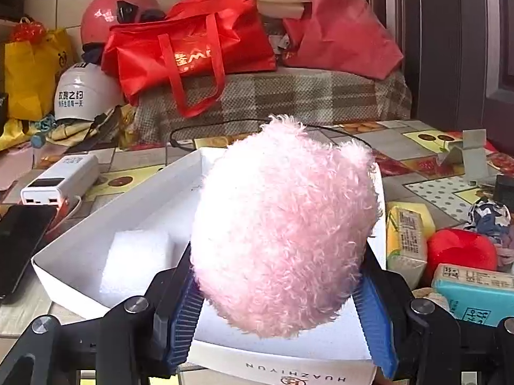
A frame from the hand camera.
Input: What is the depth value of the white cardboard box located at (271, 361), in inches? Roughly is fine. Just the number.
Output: 6
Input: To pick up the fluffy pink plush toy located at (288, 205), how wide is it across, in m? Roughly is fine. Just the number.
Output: 0.05
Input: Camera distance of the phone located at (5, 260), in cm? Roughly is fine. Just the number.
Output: 22
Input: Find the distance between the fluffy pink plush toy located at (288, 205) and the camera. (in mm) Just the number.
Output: 90
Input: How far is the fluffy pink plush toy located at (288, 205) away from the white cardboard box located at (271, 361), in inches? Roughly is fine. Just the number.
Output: 4
